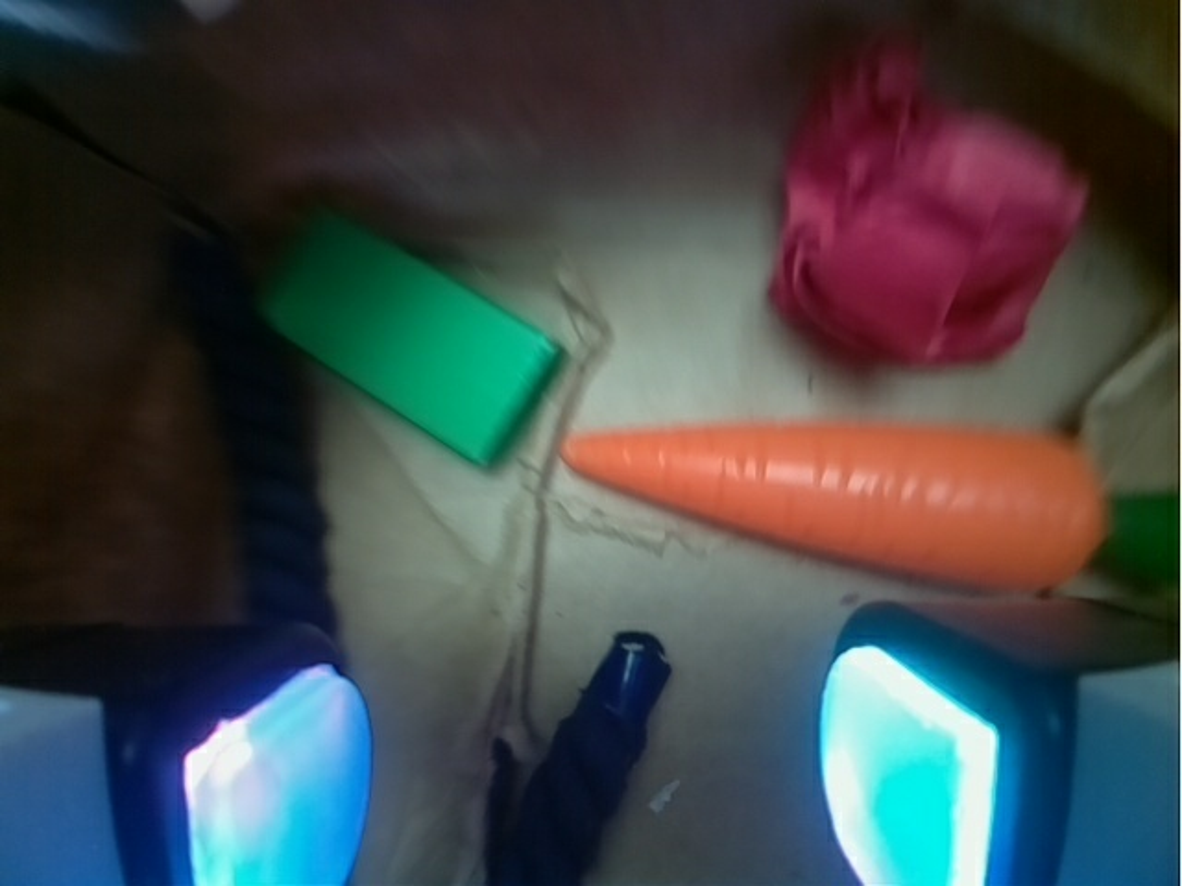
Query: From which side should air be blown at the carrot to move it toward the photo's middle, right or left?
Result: right
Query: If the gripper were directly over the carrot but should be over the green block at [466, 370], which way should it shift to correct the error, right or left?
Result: left
